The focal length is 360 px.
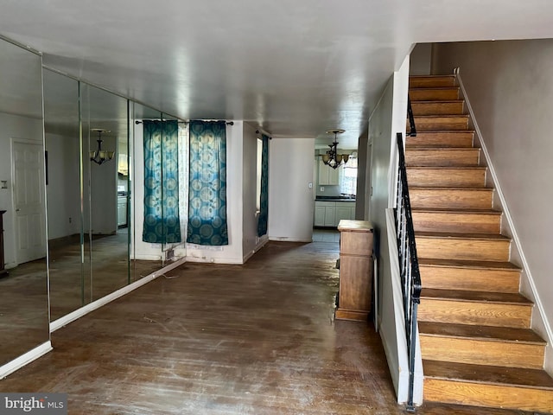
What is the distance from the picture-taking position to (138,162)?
17.3 feet

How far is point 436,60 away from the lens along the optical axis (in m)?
5.82

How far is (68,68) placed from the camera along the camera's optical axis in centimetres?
316

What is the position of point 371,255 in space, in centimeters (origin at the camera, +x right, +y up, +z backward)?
(96, -48, -362)

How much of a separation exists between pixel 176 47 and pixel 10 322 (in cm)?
240

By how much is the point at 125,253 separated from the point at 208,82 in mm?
2501

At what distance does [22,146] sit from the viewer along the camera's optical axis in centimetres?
272

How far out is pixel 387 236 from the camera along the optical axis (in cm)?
303

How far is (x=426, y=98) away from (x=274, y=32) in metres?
3.24

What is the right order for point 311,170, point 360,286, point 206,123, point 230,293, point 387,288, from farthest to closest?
point 311,170 > point 206,123 > point 230,293 > point 360,286 > point 387,288

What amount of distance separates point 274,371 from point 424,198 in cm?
215

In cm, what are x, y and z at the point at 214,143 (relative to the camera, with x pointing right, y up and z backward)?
(-97, 102, -566)

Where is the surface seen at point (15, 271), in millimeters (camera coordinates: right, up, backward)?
(-2078, -512, -2854)

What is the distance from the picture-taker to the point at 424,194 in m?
3.53

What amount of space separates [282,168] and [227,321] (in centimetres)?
493

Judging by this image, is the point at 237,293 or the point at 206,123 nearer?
the point at 237,293

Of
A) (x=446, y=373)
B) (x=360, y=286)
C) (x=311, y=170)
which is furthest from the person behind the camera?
(x=311, y=170)

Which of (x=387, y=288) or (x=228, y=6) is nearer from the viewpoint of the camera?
(x=228, y=6)

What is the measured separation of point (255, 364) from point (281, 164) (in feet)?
18.8

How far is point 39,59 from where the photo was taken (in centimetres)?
274

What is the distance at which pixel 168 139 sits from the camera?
212 inches

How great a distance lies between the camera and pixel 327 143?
29.2ft

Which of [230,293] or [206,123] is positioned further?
[206,123]
